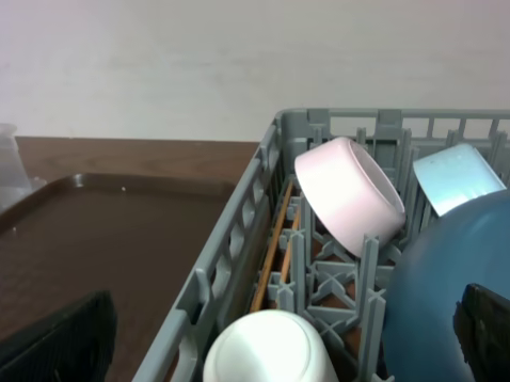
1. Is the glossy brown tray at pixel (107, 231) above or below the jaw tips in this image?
above
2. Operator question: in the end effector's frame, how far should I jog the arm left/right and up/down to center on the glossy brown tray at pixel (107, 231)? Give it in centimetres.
left: 21.1, down: 14.5
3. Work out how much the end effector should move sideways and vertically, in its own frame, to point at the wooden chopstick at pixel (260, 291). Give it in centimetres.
left: 1.8, down: 13.5
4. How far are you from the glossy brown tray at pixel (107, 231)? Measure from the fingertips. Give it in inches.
15.1
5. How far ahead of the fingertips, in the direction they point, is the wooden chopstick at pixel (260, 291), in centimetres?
16.7
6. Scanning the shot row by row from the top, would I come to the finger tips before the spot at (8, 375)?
yes
